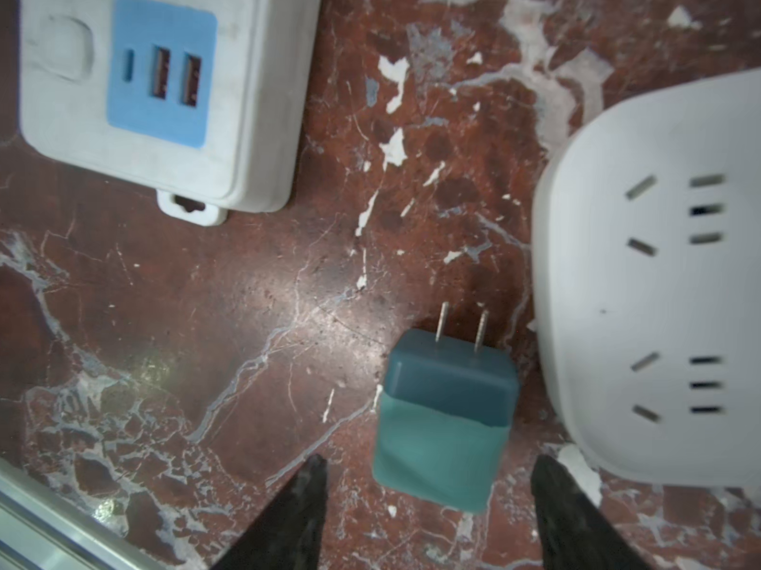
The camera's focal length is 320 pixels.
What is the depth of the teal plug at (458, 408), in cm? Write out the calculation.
Actual span ≈ 4.1 cm
Edges: (382, 385), (511, 425)
Span in pixels = √((511 − 382)² + (425 − 385)²) = 135 px
Distance = focal length × actual span ÷ span in pixels = 320 × 4.1 ÷ 135 = 9.7 cm
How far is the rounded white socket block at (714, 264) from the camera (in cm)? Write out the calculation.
Actual span ≈ 9.7 cm
Edges: (714, 78), (714, 485)
Span in pixels = 485 − 78 = 407 px
Distance = focal length × actual span ÷ span in pixels = 320 × 9.7 ÷ 407 = 7.6 cm
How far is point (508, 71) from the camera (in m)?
0.11
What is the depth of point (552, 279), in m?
0.09
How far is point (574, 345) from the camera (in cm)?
8.7
